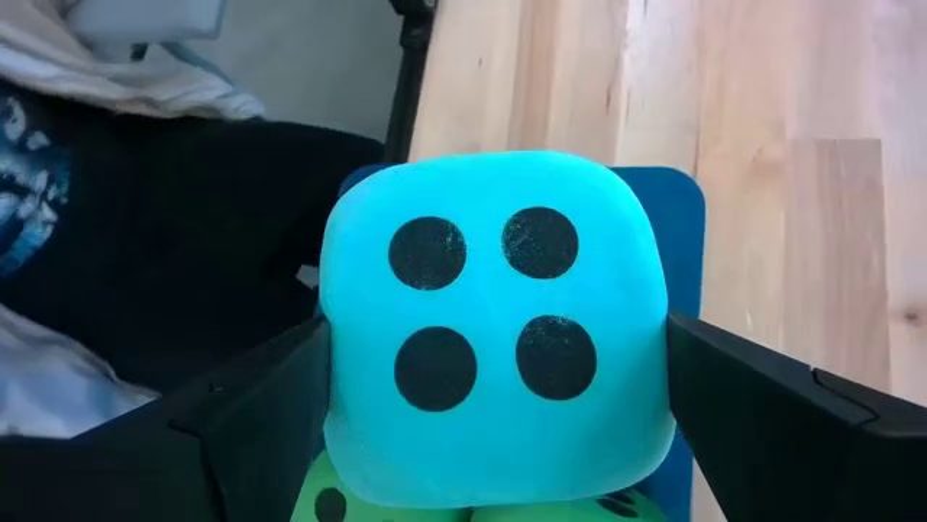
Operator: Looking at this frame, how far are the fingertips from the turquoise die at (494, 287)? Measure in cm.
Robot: 1.5
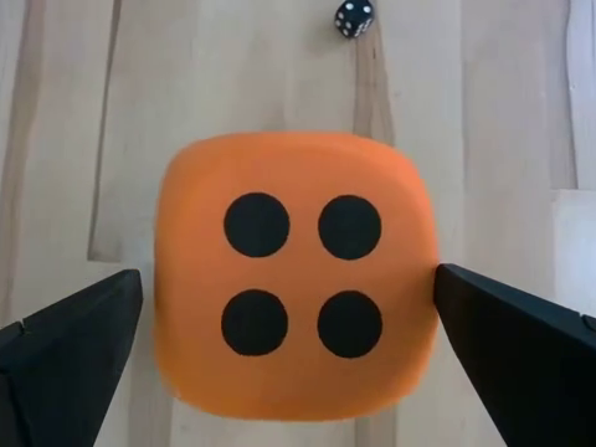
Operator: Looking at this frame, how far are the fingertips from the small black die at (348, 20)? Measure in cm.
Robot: 14.4
